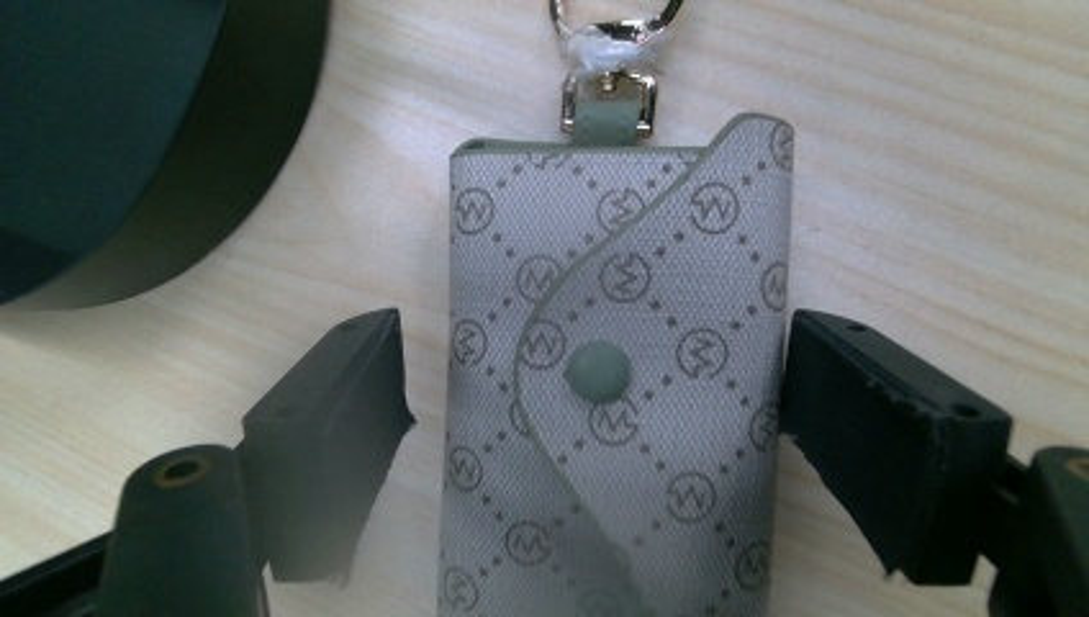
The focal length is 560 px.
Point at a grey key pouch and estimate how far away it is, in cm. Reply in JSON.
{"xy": [615, 386], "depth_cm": 9.2}
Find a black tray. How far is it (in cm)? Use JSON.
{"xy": [114, 127], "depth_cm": 13.1}
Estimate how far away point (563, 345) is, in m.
0.093
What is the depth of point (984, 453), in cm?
6.3
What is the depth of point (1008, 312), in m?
0.109
